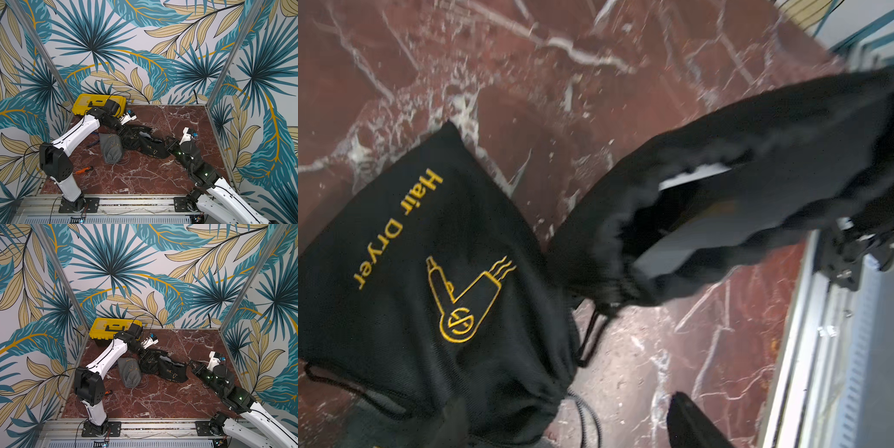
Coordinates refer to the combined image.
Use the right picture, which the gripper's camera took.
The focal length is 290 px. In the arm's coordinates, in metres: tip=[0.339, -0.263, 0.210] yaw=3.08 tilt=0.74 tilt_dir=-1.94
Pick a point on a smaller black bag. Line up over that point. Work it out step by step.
Smaller black bag: at (422, 273)
Spot straight below the gripper: (524, 357)
Offset right in the picture ≈ -0.070 m
Offset up in the picture ≈ 0.052 m
Picture right, in the arm's axes = (cos(yaw), sin(yaw)) = (cos(3.08), sin(3.08)) = (-0.998, 0.062)
Picture up, in the arm's axes = (-sin(yaw), cos(yaw)) = (-0.062, -0.998)
Move = offset right * picture right + offset up * picture up = -0.070 * (-0.998, 0.062) + 0.052 * (-0.062, -0.998) = (0.067, -0.056) m
New position = tip + move = (0.339, -0.263) + (0.067, -0.056) = (0.406, -0.319) m
Length of the move = sqrt(0.067^2 + (-0.056)^2) = 0.087 m
Already lined up (within 0.02 m)? 0.087 >= 0.02, so no
